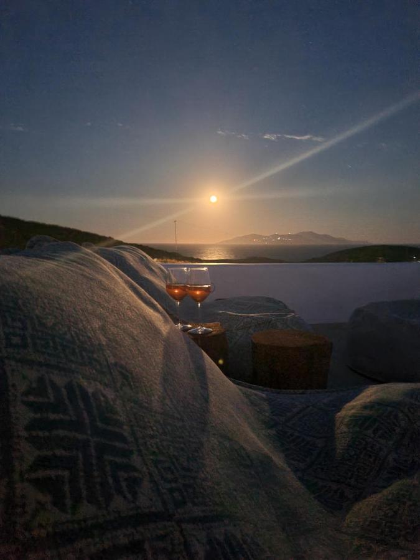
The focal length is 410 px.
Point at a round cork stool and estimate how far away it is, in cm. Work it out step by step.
Location: (290, 359)
Opposite edges: (252, 356), (329, 362)
Apparent size = sqrt((329 - 252)^2 + (362 - 356)^2) = 77 px
Real size ≈ 33.0 cm
Distance from the camera = focal length * real size / apparent size = 410 * 33.0 / 77 = 175.7 cm
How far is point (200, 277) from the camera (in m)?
1.473
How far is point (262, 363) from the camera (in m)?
1.764
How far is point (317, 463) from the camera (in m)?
0.916
